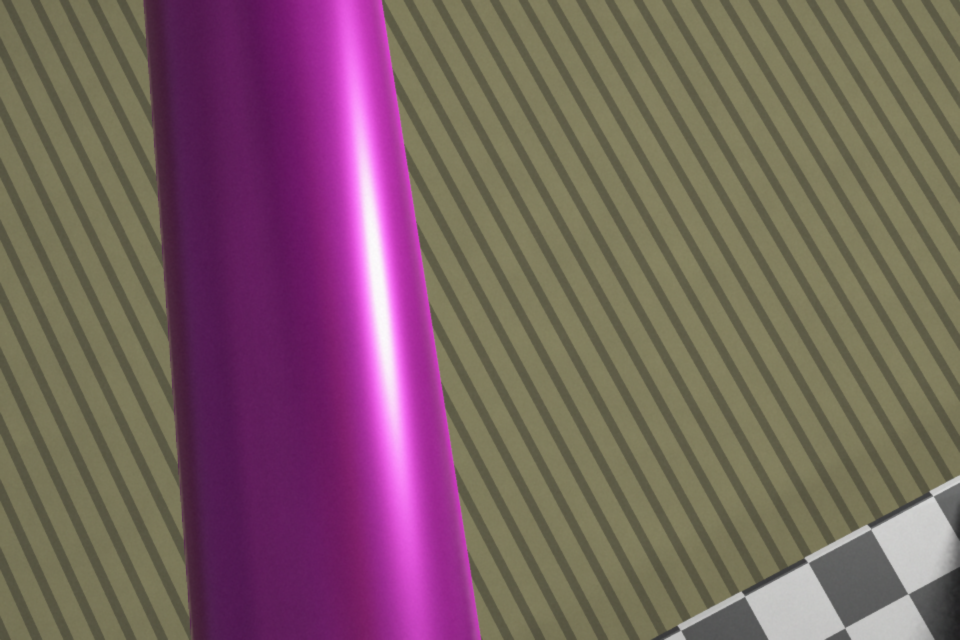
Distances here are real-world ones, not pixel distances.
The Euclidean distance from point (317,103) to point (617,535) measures 1.31 metres.
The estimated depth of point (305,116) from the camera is 0.34 metres.
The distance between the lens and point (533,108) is 1.72 metres.
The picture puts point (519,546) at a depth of 1.62 metres.
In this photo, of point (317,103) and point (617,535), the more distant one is point (617,535).
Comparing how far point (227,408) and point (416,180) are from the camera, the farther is point (416,180).
